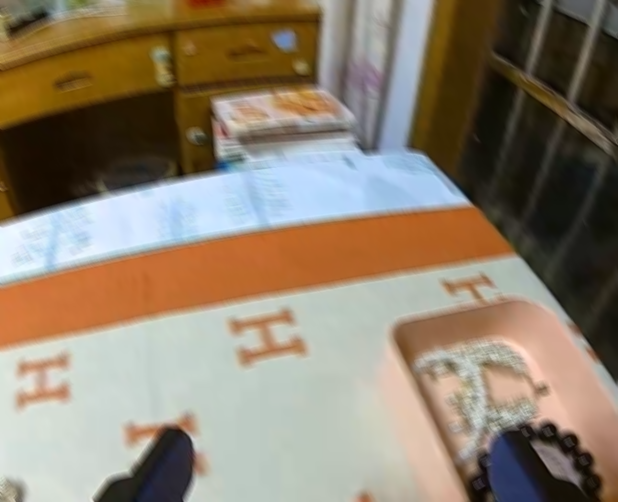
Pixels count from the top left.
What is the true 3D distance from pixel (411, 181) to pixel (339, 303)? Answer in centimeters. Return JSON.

{"estimate_cm": 20.6}

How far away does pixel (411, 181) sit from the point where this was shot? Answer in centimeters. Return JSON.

{"estimate_cm": 47.9}

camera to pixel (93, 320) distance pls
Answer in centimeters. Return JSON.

{"estimate_cm": 31.7}

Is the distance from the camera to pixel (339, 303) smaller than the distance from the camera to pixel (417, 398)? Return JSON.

{"estimate": false}

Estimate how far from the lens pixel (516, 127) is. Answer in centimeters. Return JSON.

{"estimate_cm": 75.5}

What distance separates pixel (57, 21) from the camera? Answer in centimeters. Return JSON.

{"estimate_cm": 108.1}

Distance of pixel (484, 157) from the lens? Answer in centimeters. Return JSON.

{"estimate_cm": 87.8}

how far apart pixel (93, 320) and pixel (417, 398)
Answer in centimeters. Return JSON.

{"estimate_cm": 25.0}

